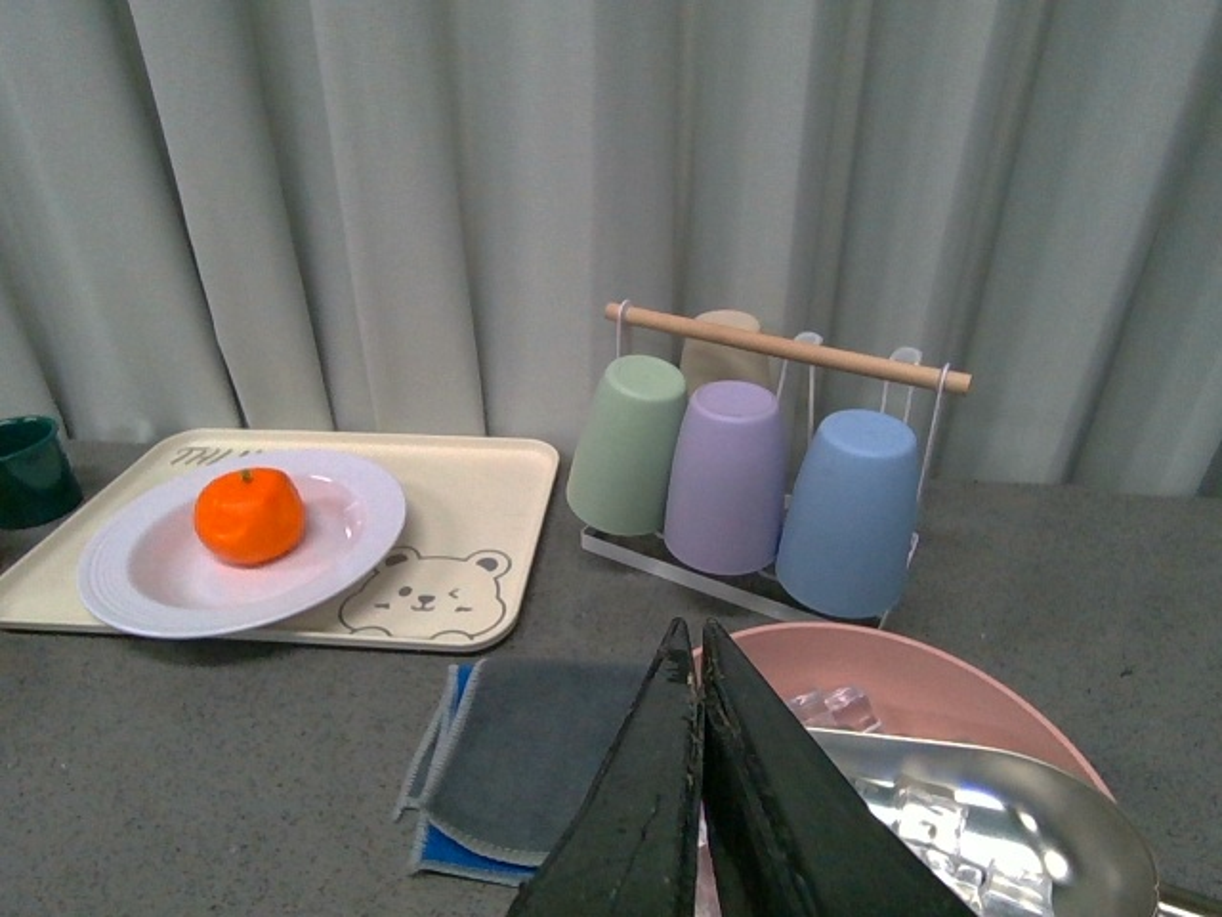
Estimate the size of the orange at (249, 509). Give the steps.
Real size: about 7.0 cm
Endpoints: (249, 469), (249, 564)
Apparent size = 564 - 469 = 95 px
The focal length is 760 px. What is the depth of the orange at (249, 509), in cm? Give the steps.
Distance = focal length * real size / apparent size = 760 * 7.0 / 95 = 56.0 cm
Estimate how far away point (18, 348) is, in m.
0.704
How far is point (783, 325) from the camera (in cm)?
62.5
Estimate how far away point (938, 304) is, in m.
0.611
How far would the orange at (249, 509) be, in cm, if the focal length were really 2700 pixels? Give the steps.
Distance = focal length * real size / apparent size = 2700 * 7.0 / 95 = 198.9 cm
